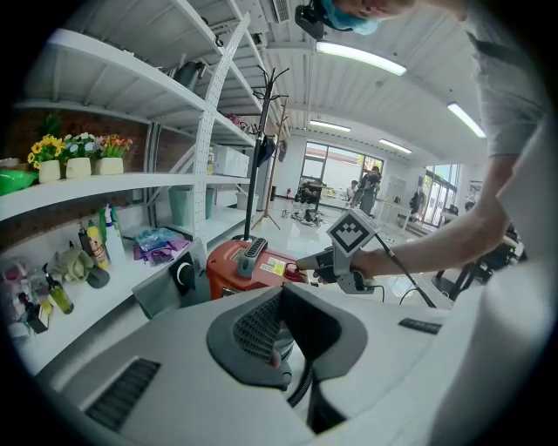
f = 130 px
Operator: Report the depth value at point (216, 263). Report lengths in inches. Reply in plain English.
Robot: The camera is 10.9 inches from point (216, 263).
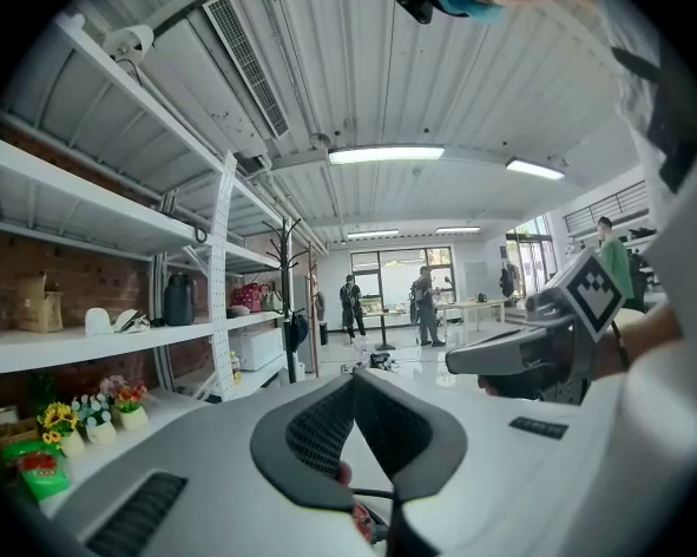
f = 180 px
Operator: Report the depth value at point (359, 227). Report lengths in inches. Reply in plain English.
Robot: The camera is 176.8 inches from point (359, 227).
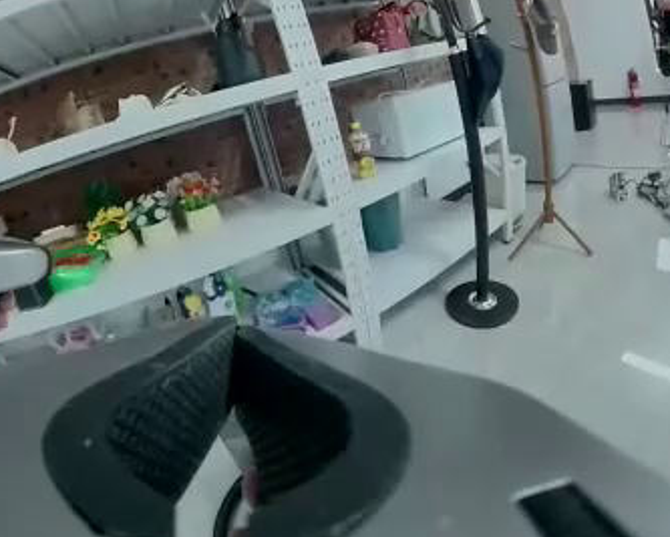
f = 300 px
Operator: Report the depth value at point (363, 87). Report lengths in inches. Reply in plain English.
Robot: The camera is 60.3 inches from point (363, 87).
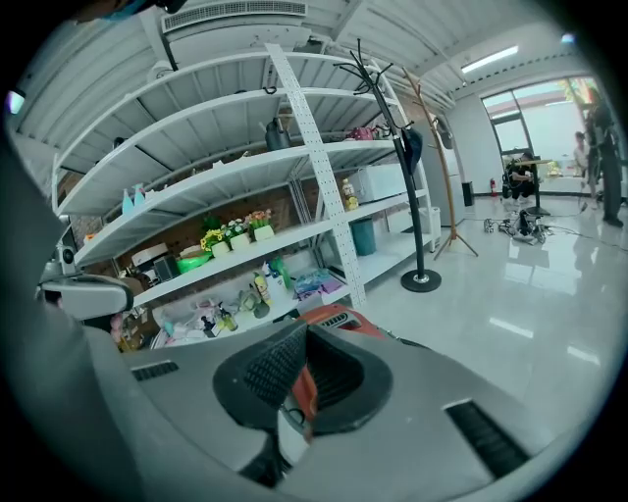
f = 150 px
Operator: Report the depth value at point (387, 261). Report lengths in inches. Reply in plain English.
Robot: The camera is 40.8 inches from point (387, 261).
